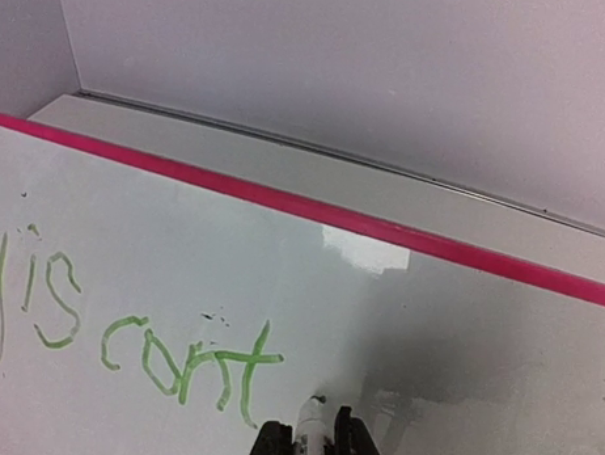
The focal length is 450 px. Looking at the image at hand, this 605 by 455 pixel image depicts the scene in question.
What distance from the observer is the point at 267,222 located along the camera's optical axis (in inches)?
5.58

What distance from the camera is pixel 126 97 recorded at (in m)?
0.770

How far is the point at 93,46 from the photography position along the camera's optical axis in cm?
72.4

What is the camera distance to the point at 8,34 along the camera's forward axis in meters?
0.622

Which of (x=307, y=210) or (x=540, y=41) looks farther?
(x=540, y=41)

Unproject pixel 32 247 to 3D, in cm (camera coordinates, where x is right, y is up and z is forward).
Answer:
(-11.7, -0.9, 17.1)

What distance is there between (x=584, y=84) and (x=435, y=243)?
41.9cm

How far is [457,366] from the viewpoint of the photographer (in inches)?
5.09

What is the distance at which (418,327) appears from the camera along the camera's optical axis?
13.2 cm

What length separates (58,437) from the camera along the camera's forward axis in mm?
182

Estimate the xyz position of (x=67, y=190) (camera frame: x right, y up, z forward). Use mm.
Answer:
(-93, 14, 163)

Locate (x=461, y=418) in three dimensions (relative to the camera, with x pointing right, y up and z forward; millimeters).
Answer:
(50, -61, 130)

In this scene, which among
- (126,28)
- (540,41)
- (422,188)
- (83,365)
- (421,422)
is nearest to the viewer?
(421,422)

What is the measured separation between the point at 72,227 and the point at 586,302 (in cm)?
18.4

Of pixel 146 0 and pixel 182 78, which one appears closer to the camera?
pixel 146 0

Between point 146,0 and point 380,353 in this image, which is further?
point 146,0

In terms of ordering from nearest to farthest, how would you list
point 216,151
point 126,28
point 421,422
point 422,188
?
point 421,422, point 422,188, point 216,151, point 126,28

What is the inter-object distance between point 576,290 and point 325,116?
515 millimetres

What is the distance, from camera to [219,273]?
0.485 ft

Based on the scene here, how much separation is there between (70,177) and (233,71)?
0.504 metres

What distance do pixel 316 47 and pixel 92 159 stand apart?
0.441m

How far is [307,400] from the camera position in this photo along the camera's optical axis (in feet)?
0.469

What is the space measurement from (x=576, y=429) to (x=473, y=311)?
2.23 inches
